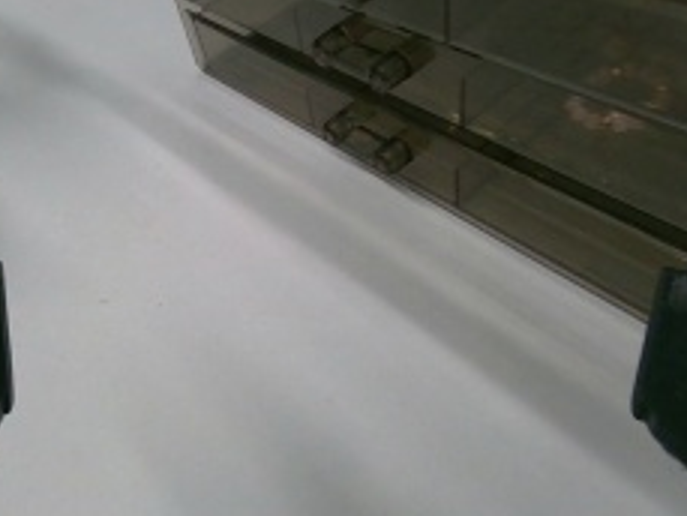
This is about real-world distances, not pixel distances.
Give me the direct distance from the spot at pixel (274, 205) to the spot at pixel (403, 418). 3.8 inches
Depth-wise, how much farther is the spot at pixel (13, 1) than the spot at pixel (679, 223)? 8.5 inches
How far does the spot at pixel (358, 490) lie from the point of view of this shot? 7.0 inches
